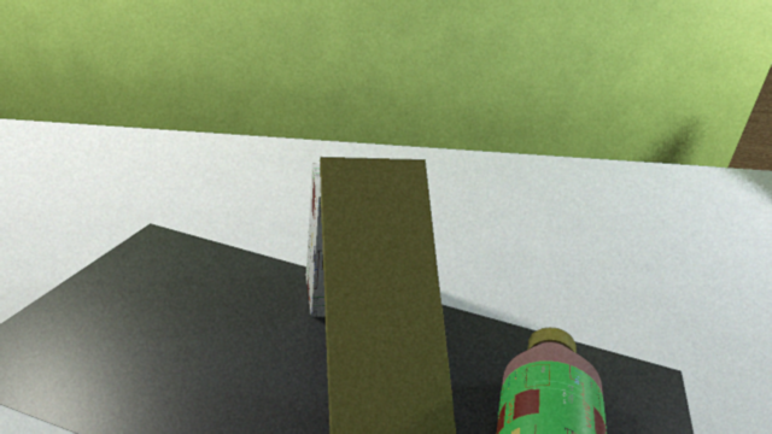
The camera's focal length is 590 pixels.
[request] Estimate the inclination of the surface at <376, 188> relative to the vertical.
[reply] 51°
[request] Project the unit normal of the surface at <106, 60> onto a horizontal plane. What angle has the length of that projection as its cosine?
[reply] 0°
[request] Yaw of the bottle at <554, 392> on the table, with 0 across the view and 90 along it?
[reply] 75°
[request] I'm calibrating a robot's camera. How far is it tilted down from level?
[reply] 28°
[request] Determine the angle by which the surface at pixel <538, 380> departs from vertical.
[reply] 63°
